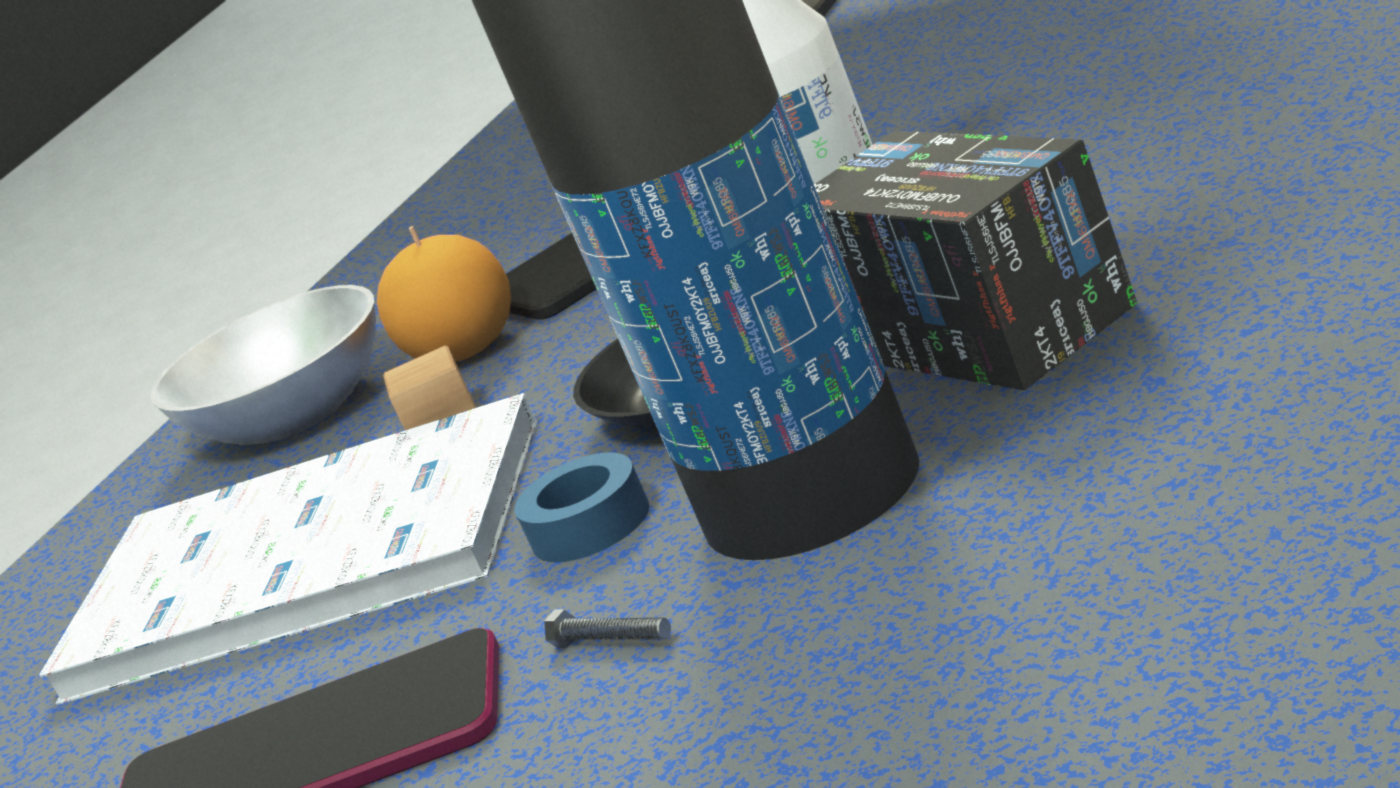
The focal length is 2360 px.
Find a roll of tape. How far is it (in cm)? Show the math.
Position in the image: (582, 507)
Edges: (525, 533), (639, 481)
Size in the image = √((639 − 525)² + (533 − 481)²) = 125 px
Actual size ≈ 5.0 cm
Distance from the camera = focal length × actual size ÷ size in the image = 2360 × 5.0 ÷ 125 = 94.4 cm
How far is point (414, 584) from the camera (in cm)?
96.0
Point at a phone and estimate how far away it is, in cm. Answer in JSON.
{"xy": [344, 726], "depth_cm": 86.8}
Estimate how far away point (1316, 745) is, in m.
0.66
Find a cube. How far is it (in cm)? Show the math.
Position in the image: (428, 389)
Edges: (394, 406), (461, 376)
Size in the image = √((461 − 394)² + (406 − 376)²) = 73 px
Actual size ≈ 3.3 cm
Distance from the camera = focal length × actual size ÷ size in the image = 2360 × 3.3 ÷ 73 = 106.7 cm
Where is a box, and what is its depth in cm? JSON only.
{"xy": [977, 252], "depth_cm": 89.6}
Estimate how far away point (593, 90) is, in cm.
79.9
